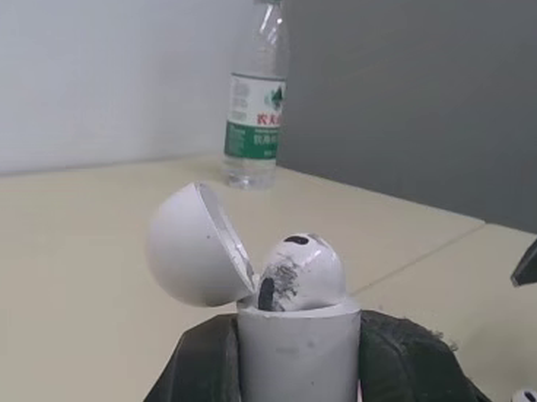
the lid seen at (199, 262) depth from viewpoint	9.0 centimetres
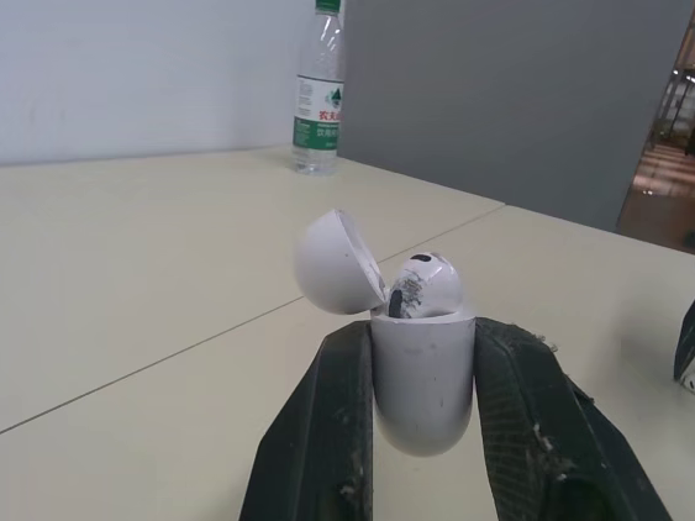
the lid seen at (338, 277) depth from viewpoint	8.8 centimetres
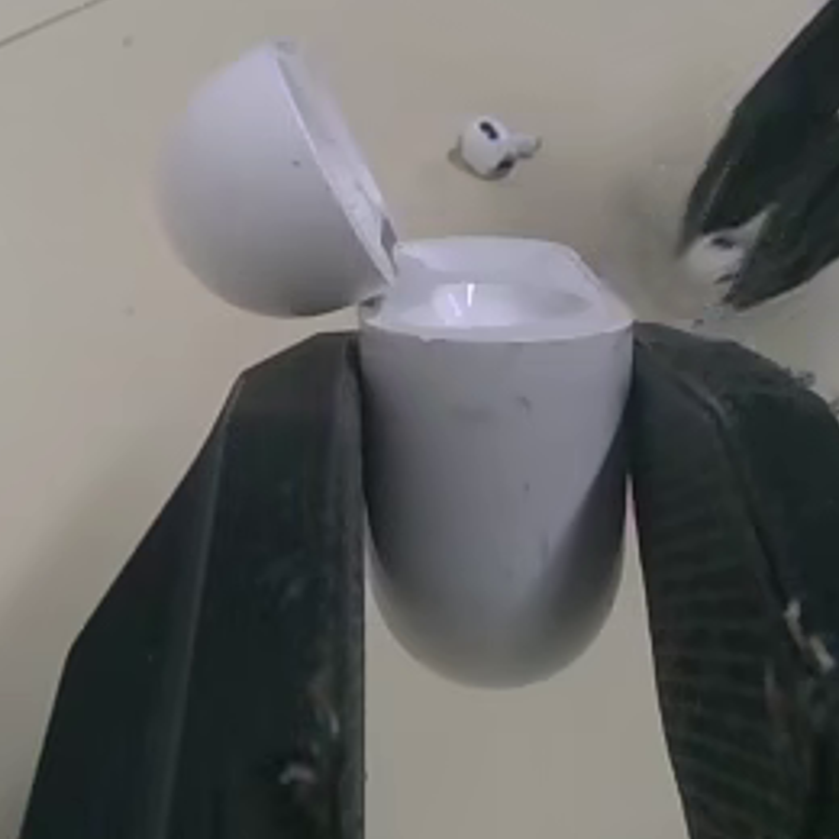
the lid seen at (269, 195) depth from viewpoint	9.1 centimetres
